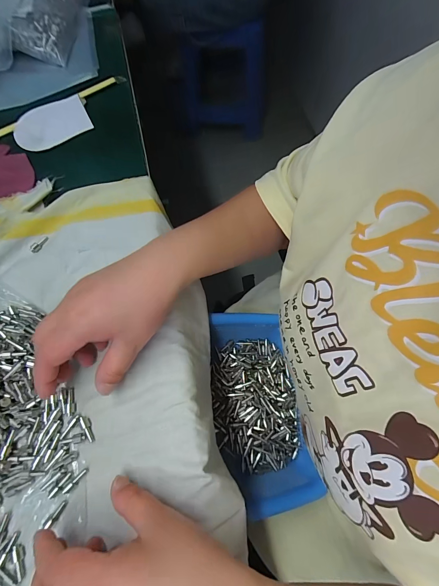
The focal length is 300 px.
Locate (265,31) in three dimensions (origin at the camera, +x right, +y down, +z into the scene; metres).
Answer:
(0.157, -0.898, 1.023)

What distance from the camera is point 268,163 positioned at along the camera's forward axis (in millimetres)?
1630

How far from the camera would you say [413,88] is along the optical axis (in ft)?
0.628

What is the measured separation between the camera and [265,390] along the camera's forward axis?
1.338ft

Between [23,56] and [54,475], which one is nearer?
[54,475]

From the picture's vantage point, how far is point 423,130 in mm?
187

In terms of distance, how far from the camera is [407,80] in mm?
197

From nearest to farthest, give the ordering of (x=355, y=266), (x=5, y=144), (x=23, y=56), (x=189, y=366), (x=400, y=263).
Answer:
(x=400, y=263) → (x=355, y=266) → (x=189, y=366) → (x=5, y=144) → (x=23, y=56)

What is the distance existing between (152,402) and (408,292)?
0.697 feet

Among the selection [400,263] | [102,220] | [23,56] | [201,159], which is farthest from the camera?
[201,159]

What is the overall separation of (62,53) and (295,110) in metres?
1.238

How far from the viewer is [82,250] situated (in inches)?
12.58

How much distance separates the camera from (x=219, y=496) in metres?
0.242

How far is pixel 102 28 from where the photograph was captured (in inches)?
19.15

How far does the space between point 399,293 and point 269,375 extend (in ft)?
0.817

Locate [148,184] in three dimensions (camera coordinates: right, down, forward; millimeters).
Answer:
(-84, -128, 349)

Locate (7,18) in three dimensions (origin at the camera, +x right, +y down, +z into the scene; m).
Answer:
(-0.295, -0.381, 0.398)

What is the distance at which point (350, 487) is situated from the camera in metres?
0.220

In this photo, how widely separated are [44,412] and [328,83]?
1627 millimetres

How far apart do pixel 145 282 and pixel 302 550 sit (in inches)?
16.29

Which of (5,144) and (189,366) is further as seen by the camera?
(5,144)

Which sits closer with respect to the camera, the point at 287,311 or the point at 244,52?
the point at 287,311

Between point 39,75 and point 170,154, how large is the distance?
107.2cm
